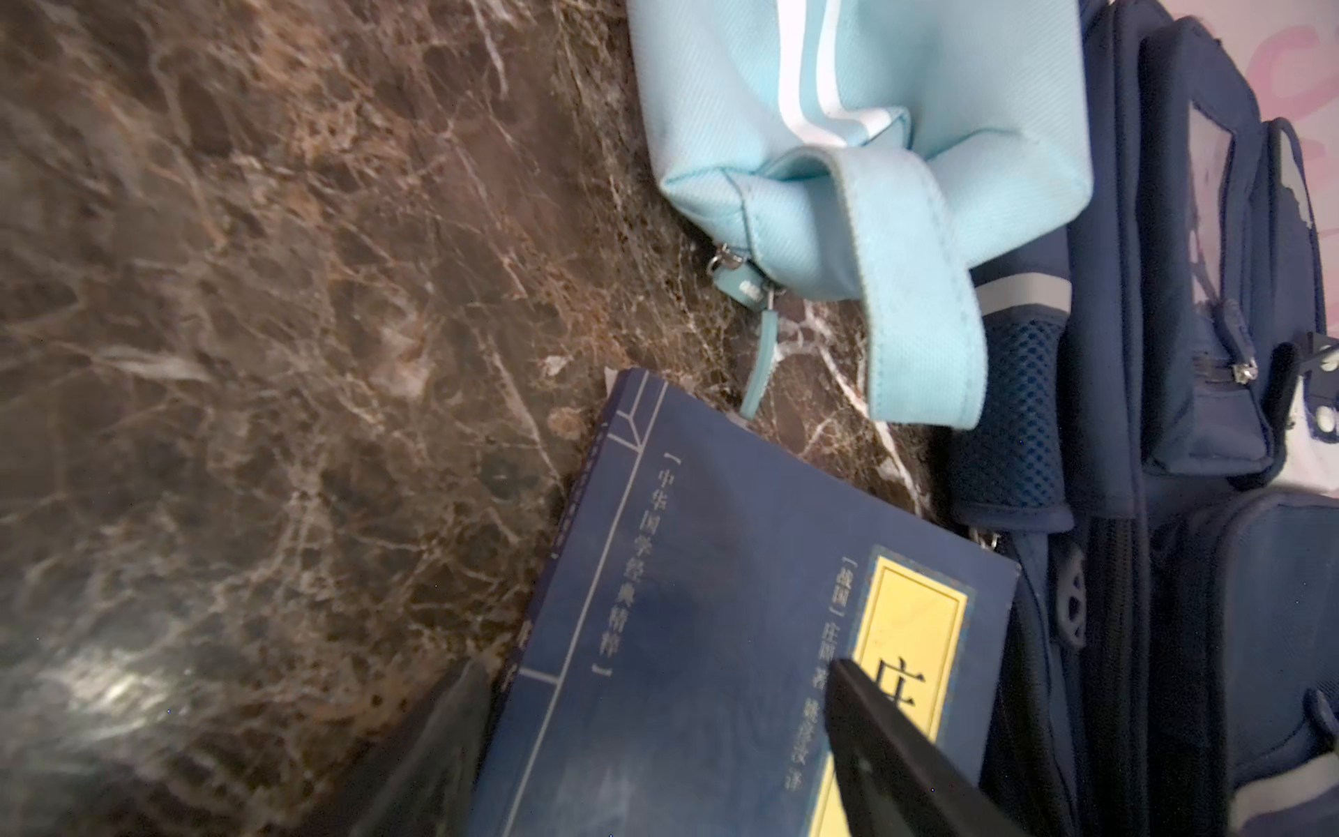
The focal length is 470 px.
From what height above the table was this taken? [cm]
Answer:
10.9
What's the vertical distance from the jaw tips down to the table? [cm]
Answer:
2.3
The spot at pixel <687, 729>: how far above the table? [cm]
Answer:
1.8
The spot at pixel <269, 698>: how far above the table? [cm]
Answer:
0.0
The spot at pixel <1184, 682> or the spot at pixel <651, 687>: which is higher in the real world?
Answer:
spot at pixel <1184, 682>
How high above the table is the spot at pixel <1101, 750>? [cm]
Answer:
3.3
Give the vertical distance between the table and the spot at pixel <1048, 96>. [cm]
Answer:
7.0
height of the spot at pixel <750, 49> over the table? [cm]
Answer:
3.1
